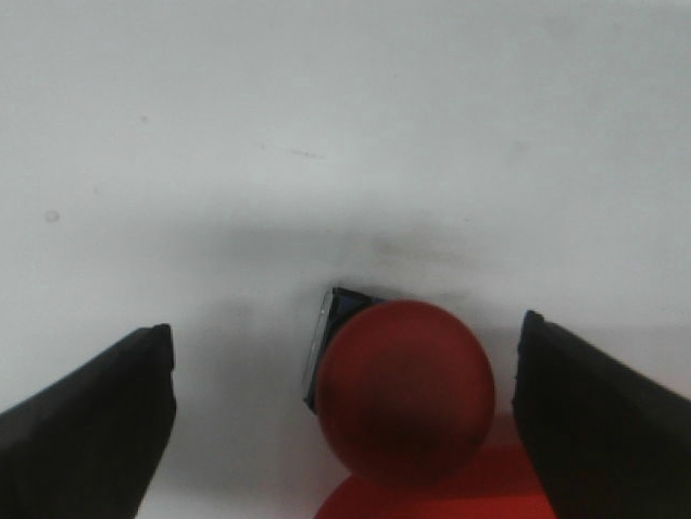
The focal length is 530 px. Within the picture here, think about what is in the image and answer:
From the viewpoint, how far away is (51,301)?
0.575ft

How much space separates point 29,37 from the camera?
0.18m

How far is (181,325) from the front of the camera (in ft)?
0.59

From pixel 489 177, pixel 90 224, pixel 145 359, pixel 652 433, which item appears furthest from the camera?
pixel 489 177

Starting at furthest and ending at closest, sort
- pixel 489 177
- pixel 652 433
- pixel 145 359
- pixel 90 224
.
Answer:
pixel 489 177, pixel 90 224, pixel 145 359, pixel 652 433

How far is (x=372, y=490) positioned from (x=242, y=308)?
71 millimetres

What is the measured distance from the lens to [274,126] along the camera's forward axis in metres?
0.19

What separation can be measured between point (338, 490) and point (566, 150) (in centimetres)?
14.6

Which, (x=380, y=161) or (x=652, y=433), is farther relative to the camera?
(x=380, y=161)

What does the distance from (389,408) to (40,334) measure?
0.12 m

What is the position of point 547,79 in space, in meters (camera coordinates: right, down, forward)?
(0.078, -0.069, 0.204)

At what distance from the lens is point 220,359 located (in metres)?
0.18

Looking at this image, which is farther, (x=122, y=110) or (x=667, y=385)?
(x=667, y=385)

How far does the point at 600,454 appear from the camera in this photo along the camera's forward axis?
0.08m

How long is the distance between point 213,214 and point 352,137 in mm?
57

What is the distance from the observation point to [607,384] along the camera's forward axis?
82mm

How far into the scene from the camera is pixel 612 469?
81 millimetres

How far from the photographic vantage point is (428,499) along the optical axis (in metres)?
0.16

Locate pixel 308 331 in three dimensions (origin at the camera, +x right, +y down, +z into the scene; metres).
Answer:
(-0.013, 0.025, 0.187)

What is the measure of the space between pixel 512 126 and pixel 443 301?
7.1 centimetres

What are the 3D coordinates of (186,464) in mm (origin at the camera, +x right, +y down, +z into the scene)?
(-52, 67, 180)

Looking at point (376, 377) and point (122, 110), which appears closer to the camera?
point (376, 377)

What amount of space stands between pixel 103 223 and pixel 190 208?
0.03 m
